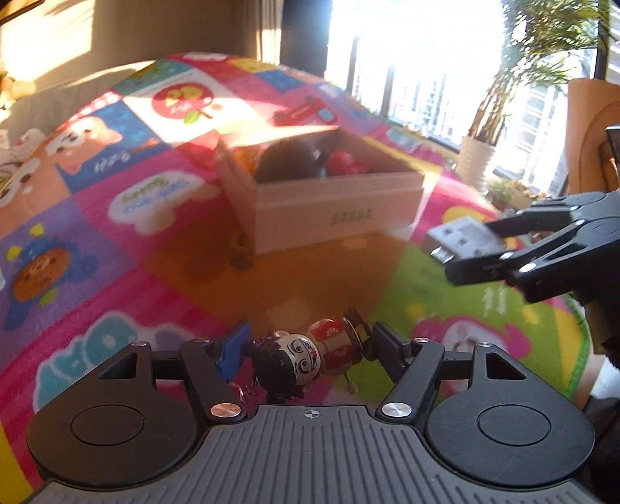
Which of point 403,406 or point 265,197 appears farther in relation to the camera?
point 265,197

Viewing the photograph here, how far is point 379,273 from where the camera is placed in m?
0.264

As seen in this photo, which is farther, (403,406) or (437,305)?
(437,305)

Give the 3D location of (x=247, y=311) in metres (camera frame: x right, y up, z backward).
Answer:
(-0.048, -0.042, -0.213)

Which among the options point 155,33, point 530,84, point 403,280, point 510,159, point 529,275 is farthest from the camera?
point 510,159

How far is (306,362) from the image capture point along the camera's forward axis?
0.401ft

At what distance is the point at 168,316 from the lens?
0.198 m

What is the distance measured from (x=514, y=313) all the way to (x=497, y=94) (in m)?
1.956

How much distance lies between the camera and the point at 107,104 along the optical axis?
1.333 ft

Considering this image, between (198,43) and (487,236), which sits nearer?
(487,236)

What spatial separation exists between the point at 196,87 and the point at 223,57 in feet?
0.650

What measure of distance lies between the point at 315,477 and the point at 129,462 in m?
0.036

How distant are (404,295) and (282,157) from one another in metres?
0.170

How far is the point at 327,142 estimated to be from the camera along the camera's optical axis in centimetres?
43.2

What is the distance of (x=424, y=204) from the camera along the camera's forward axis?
15.37 inches

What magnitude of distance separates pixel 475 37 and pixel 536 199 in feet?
5.133

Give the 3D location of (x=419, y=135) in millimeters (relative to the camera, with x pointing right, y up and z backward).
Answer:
(991, 1096, -2358)

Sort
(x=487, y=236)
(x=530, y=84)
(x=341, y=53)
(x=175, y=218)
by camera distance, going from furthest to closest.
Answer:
(x=341, y=53)
(x=530, y=84)
(x=175, y=218)
(x=487, y=236)

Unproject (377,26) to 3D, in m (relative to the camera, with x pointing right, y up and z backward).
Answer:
(0.718, 2.472, -2.354)

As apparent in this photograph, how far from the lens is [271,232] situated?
9.97 inches

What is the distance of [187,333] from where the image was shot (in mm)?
189

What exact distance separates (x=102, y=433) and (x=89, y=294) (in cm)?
21.7

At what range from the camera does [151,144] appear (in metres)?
0.408
